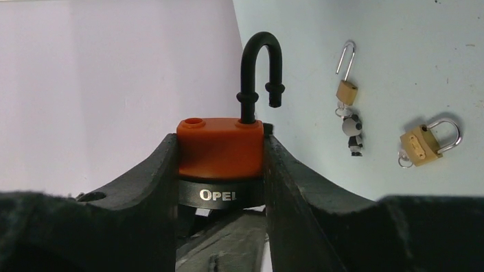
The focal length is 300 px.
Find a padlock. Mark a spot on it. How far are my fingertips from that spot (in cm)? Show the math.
Where the fingertips would meet: pixel (224, 142), depth ≈ 14.9 cm
Padlock: pixel (422, 151), depth ≈ 30.4 cm
Forward = object depth - fingertip depth = 30.4 - 14.9 = 15.5 cm
Right of the fingertips ≈ 20.5 cm
Down from the fingertips ≈ 2.8 cm
Distance = √(forward² + right² + down²) = √(15.5² + 20.5² + 2.8²) = 25.9 cm
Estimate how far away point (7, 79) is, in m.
0.722
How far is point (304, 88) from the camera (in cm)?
53.8
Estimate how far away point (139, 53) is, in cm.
81.8
